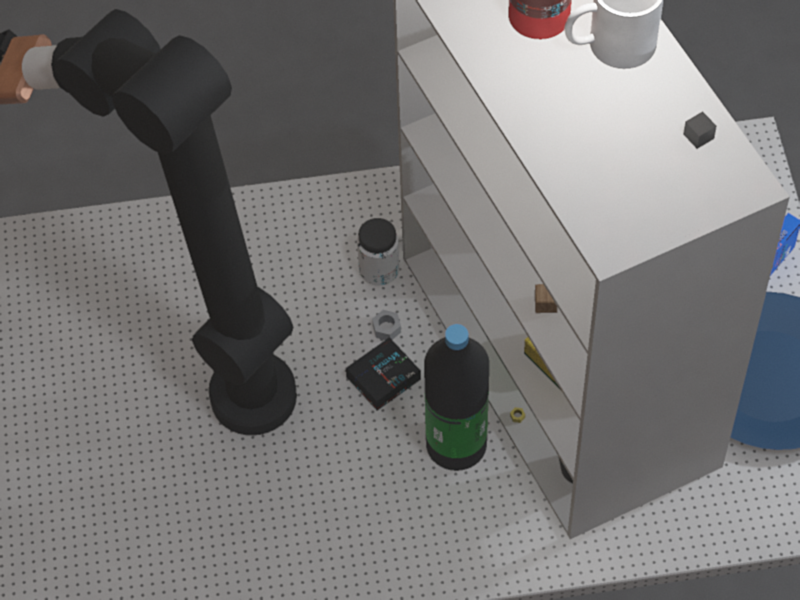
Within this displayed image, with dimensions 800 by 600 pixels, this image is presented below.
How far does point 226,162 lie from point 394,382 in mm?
1343

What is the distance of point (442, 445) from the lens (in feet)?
9.507

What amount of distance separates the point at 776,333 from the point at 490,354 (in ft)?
1.387

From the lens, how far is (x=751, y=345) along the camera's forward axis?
8.695ft

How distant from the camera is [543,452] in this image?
116.44 inches

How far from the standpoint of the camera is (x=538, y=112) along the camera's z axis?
2433 mm

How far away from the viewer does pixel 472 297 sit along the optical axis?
2.896 meters

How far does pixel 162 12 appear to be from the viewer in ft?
14.565

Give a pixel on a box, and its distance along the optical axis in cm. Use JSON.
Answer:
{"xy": [383, 373], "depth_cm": 300.5}

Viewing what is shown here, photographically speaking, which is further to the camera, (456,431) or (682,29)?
(682,29)

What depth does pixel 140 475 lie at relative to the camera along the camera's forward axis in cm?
296.1

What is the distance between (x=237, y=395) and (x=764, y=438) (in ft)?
2.466

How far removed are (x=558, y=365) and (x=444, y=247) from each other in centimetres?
36.4

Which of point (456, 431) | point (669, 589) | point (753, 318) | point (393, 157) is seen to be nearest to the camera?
point (753, 318)

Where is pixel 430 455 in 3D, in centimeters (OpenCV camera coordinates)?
(4.3, 22.2, 295.9)

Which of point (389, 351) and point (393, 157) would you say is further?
point (393, 157)

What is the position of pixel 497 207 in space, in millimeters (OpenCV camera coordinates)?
(121, -114, 2568)

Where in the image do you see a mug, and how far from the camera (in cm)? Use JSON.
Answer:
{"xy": [619, 31], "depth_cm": 240.4}

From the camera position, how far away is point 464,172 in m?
2.801
